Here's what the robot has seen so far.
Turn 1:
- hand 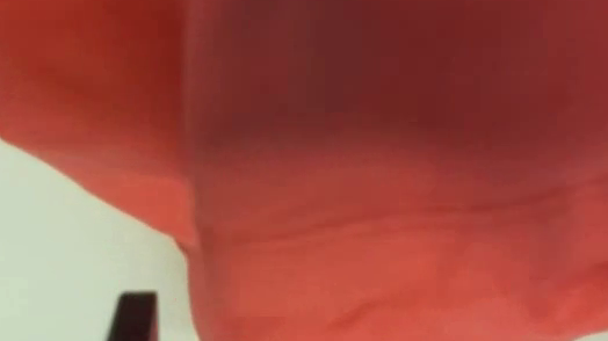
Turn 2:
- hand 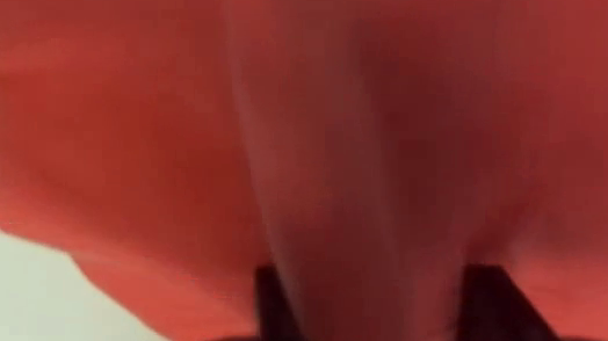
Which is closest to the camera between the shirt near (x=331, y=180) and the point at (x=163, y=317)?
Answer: shirt near (x=331, y=180)
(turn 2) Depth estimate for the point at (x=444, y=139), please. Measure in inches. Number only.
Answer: 6.9
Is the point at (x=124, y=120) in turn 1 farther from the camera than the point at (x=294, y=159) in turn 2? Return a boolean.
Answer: True
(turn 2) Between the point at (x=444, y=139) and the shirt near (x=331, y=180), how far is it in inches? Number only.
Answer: 1.2
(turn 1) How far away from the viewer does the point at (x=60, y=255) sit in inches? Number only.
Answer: 10.7
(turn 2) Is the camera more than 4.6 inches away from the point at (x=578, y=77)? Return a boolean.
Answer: True
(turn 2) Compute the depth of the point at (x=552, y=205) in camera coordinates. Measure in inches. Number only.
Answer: 7.3
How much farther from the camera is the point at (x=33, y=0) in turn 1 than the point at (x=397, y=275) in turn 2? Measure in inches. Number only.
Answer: 1.2
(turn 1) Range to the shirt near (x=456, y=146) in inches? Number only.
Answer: 7.3
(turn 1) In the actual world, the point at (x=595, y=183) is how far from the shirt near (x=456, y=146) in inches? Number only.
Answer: 1.2
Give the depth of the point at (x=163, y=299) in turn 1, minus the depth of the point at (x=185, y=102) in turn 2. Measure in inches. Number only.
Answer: 4.1
